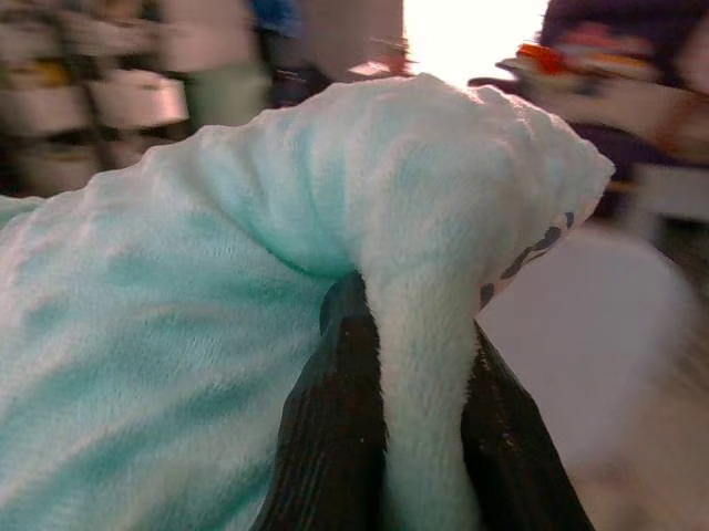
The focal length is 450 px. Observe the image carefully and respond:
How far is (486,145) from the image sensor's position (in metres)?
0.084

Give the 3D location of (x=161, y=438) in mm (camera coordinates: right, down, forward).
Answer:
(-33, 31, 78)

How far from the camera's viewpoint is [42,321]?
0.306 feet

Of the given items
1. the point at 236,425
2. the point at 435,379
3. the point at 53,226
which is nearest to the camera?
the point at 435,379

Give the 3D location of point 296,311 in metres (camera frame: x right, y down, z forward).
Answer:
(-0.013, 0.011, 0.103)

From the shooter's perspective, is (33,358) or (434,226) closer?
(434,226)

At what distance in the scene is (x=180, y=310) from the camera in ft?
0.317

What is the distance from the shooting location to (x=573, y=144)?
132 millimetres

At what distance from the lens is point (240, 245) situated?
105 mm

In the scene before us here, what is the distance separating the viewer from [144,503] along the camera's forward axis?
7.1cm

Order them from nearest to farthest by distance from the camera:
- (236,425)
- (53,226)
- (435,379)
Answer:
(435,379), (236,425), (53,226)

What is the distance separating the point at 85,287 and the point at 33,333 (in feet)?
0.043

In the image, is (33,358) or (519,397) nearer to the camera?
(519,397)

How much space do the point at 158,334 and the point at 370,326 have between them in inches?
1.96

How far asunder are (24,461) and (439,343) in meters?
0.075

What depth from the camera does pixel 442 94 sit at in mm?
105

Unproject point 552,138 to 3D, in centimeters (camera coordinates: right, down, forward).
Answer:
(5.5, -3.4, 12.3)

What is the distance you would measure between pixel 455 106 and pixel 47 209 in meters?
0.113

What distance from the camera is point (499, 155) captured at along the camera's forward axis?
83 mm

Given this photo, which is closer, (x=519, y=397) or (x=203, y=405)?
(x=519, y=397)

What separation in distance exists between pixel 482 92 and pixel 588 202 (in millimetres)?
49

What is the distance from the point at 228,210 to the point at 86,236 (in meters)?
0.035

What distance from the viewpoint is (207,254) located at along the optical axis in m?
0.102
